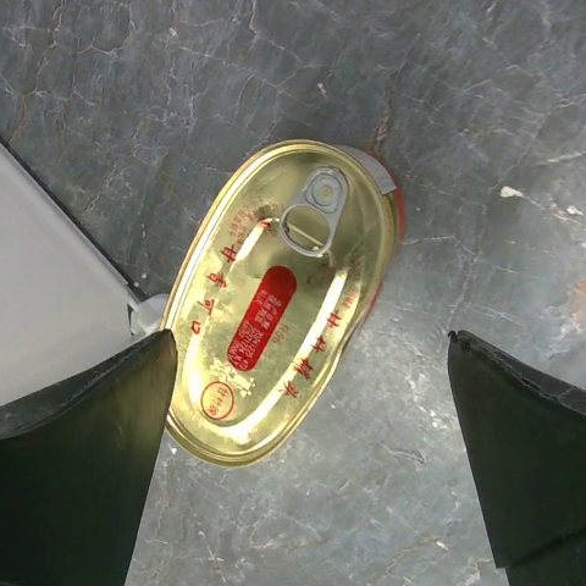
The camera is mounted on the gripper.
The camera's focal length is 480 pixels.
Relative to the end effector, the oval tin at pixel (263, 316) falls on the left.
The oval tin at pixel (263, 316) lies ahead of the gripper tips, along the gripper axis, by 3.1 cm.
